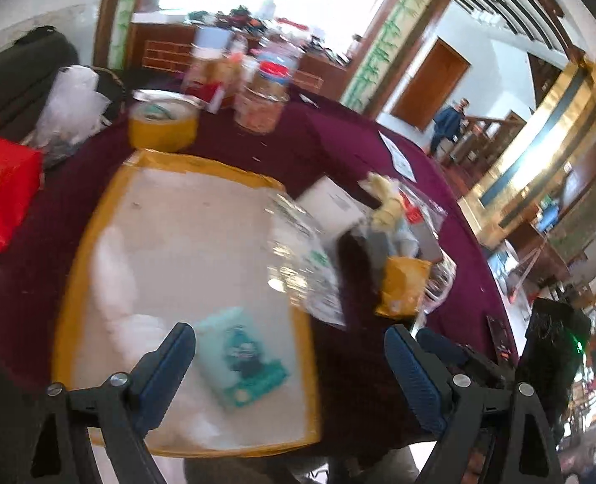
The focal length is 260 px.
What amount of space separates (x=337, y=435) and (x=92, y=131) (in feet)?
3.570

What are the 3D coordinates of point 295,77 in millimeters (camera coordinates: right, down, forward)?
(-4, -840, 1126)

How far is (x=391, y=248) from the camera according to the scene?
13.15 inches

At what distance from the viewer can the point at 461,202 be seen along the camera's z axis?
2158 mm

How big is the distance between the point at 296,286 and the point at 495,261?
2572 mm

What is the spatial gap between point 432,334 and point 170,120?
16.15 inches

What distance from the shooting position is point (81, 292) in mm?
136

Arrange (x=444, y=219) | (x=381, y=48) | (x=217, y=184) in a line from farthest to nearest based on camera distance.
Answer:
(x=381, y=48), (x=444, y=219), (x=217, y=184)

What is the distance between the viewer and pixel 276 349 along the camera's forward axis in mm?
208

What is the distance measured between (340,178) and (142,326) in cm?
40.0

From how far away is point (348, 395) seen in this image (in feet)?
0.699

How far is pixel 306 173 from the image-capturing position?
0.422 m

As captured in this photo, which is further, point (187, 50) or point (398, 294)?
point (187, 50)

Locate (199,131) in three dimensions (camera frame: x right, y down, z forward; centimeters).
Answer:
(-16.5, -18.9, 38.8)

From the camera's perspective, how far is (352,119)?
734 mm

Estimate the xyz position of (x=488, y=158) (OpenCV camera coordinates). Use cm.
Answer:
(274.9, -123.6, 283.0)

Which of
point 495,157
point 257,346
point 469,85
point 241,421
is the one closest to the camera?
point 241,421

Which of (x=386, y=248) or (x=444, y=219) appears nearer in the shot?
(x=386, y=248)

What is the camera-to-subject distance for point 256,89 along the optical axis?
1.264ft

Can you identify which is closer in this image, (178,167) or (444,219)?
(178,167)

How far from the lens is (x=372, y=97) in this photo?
52.76 inches

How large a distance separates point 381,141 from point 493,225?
190.0 cm

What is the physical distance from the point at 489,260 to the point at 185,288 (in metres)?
2.664
